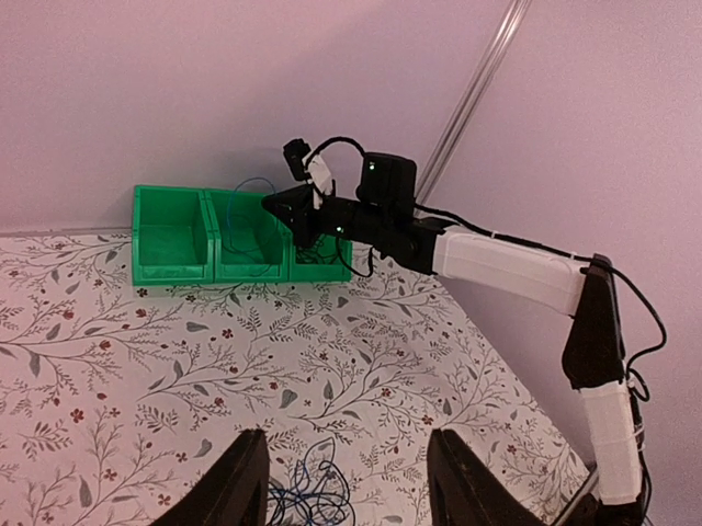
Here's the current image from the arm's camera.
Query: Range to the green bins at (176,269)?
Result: ~49.6 centimeters
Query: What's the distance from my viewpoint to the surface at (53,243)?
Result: ~47.3 centimeters
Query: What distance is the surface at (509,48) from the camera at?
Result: ~68.5 centimeters
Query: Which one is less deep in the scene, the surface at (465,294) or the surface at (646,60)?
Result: the surface at (646,60)
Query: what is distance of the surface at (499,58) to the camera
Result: ~70.3 centimeters
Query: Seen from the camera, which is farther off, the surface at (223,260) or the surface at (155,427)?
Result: the surface at (223,260)
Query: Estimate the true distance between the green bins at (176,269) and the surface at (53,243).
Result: ~23.3 centimeters
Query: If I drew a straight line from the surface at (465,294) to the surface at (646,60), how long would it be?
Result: ~63.6 centimeters
